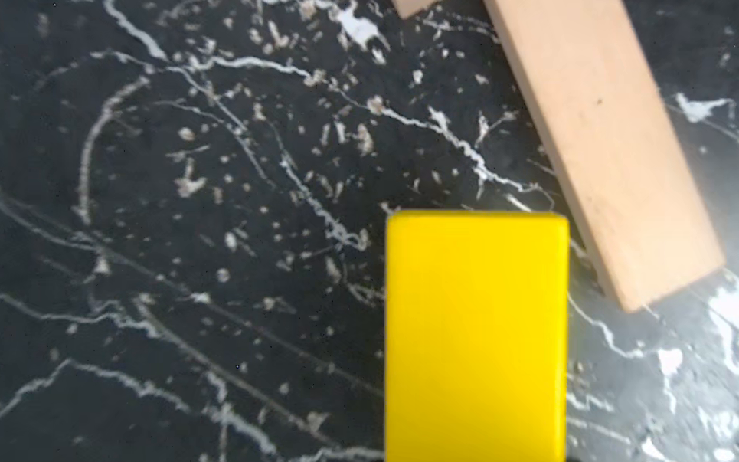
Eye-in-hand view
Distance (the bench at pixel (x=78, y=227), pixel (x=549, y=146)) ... 109 mm.
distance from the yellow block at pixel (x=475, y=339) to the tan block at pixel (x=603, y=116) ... 56 mm.
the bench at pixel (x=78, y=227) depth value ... 136 mm.
